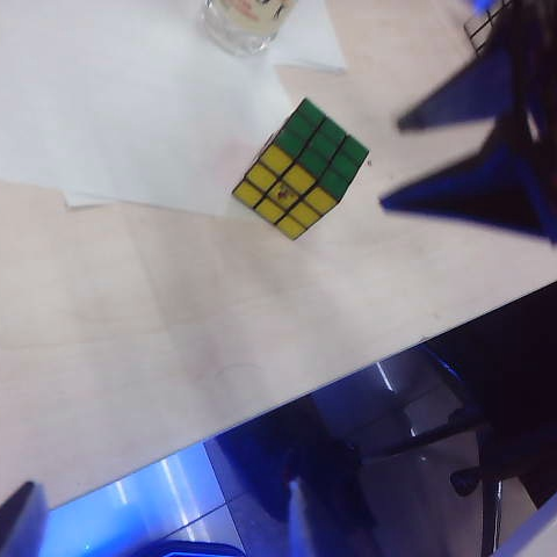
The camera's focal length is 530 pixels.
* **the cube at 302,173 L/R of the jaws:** Right
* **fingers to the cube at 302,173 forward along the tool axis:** 256 mm
